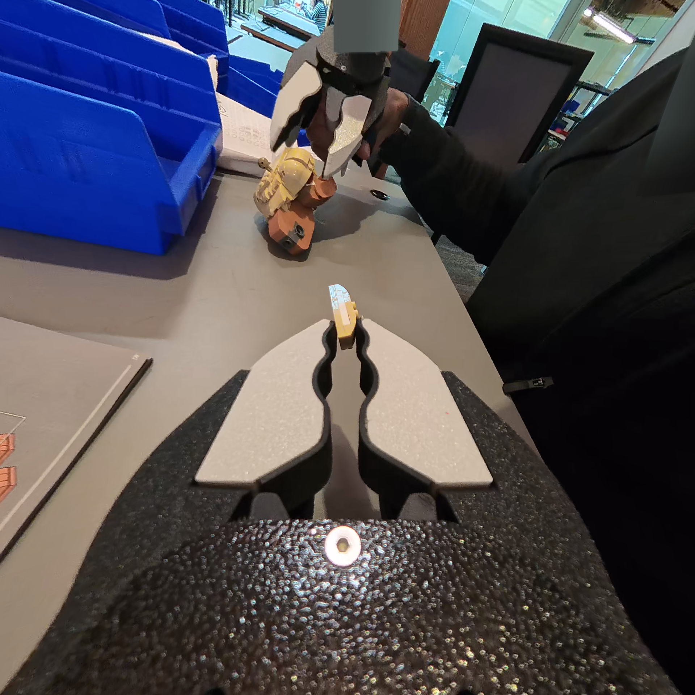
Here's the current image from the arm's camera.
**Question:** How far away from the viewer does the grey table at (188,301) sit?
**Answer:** 22.1 cm

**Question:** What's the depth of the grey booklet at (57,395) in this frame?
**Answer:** 15.0 cm

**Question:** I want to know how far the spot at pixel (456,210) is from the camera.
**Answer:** 41.9 cm

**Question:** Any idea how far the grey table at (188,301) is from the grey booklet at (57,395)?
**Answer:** 9.7 cm

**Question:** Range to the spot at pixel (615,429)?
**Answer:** 18.7 cm

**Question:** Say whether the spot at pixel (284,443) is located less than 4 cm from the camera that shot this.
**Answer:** no

